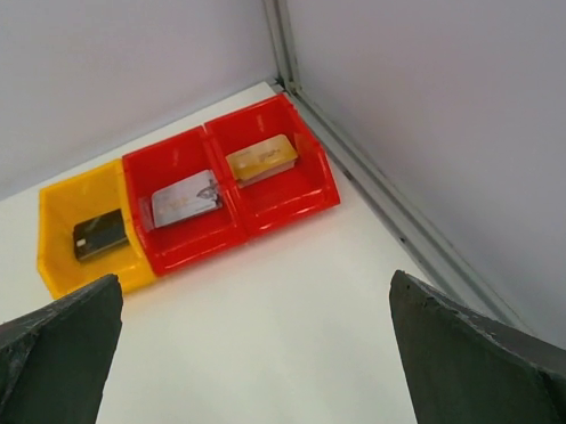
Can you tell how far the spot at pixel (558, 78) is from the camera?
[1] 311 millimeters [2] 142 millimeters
[1] 311 millimeters
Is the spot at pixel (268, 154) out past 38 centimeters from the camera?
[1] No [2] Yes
[2] Yes
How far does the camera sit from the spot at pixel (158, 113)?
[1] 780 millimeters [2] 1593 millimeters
[1] 780 millimeters
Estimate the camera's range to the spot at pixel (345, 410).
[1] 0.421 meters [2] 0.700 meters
[1] 0.421 meters
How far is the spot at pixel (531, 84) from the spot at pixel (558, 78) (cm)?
2.5 centimeters
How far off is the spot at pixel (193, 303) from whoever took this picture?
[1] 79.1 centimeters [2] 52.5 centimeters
[2] 52.5 centimeters
